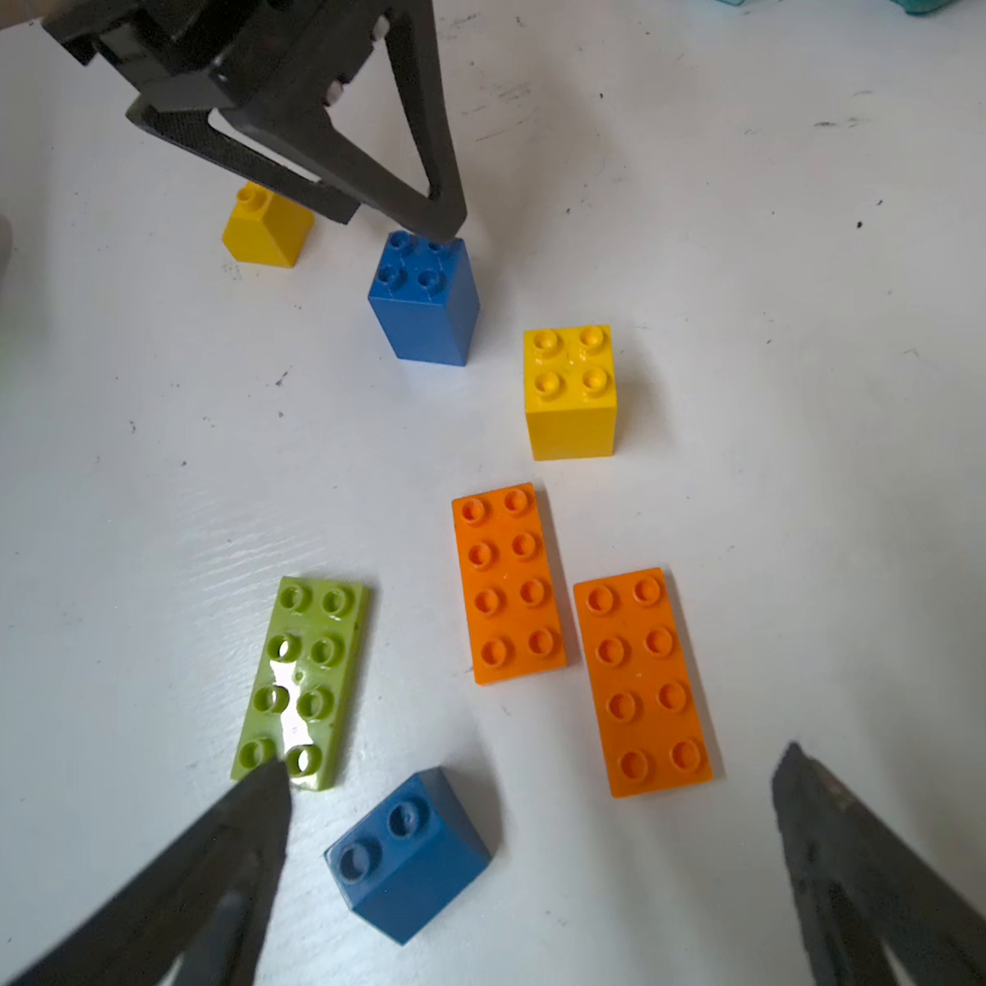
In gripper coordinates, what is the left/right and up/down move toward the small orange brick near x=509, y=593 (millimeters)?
Move 5 millimeters left and 33 millimeters down.
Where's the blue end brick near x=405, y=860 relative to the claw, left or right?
It's left for the blue end brick near x=405, y=860.
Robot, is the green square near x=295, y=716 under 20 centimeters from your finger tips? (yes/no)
yes
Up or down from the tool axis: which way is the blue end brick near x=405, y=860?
The gripper should go down.
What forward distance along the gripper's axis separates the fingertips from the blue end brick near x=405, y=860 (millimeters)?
Around 27 millimeters forward.
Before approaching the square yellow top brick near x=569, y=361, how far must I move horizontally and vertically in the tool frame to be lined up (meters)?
You'd move 0.017 meters right and 0.036 meters up.
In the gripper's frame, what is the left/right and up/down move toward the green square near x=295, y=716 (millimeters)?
It's 79 millimeters left and 64 millimeters down.
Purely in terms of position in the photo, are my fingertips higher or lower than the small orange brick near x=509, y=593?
In the photo, the fingertips appear lower than the small orange brick near x=509, y=593.
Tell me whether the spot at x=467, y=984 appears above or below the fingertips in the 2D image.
The spot at x=467, y=984 appears below the fingertips in the 2D image.
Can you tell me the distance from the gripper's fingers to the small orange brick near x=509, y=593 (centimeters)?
About 10.4 centimeters straight-line.
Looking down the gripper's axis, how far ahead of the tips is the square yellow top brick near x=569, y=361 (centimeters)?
I'd say 13.5 centimeters.
